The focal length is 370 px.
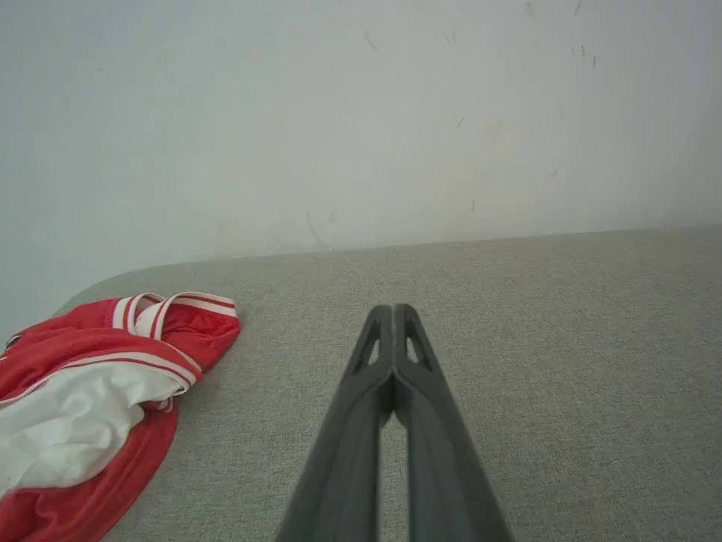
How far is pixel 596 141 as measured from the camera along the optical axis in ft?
1.70

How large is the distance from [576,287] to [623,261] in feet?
0.29

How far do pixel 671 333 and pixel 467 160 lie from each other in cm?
35.9

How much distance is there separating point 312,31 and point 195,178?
0.27 meters

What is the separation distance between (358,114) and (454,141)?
0.14 m

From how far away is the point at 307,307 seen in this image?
0.38 meters

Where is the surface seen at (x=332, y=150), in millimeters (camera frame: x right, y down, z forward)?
(-42, -175, 549)

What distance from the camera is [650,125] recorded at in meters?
0.50

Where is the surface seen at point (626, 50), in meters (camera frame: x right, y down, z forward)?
(0.355, -0.298, 0.447)

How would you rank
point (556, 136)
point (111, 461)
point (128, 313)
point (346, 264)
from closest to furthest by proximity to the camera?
point (111, 461), point (128, 313), point (346, 264), point (556, 136)

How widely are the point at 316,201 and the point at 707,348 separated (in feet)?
1.67

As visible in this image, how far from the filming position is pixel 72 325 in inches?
12.34

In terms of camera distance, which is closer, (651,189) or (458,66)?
(458,66)

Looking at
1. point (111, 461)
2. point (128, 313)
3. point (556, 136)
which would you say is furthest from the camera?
point (556, 136)

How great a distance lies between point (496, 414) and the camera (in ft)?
0.80

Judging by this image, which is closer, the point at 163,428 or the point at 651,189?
the point at 163,428

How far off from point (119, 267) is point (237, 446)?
0.55 meters

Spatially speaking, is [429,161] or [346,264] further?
[429,161]

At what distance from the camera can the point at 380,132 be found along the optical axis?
0.53 m

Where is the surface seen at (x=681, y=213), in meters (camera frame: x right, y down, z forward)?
(0.556, -0.100, 0.577)

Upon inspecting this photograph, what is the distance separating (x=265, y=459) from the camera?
24.5 cm

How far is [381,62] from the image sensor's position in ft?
1.57

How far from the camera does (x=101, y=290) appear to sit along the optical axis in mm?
508
